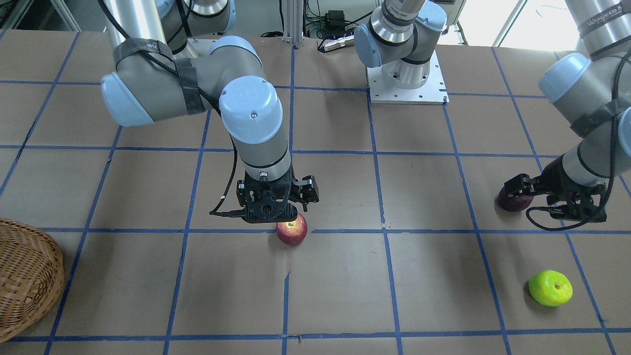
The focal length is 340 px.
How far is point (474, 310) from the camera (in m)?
0.780
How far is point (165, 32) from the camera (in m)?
0.932
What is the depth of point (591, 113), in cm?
51.6
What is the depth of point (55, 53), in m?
1.117
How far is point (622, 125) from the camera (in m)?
0.484
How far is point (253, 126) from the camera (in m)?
0.426
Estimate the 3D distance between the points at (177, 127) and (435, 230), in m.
0.767
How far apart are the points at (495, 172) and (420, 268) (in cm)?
37.5
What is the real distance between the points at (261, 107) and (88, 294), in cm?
64.8
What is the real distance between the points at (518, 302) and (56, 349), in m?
1.003
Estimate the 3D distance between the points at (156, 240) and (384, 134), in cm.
67.8
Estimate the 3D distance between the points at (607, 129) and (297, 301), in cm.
64.2
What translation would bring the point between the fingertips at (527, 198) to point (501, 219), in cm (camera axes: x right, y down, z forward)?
1.5, 6.0, 13.6
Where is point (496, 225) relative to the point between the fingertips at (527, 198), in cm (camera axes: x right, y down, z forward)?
-0.2, 7.6, 13.1
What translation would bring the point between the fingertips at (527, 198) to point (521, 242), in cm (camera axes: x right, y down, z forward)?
4.7, 11.6, 10.3
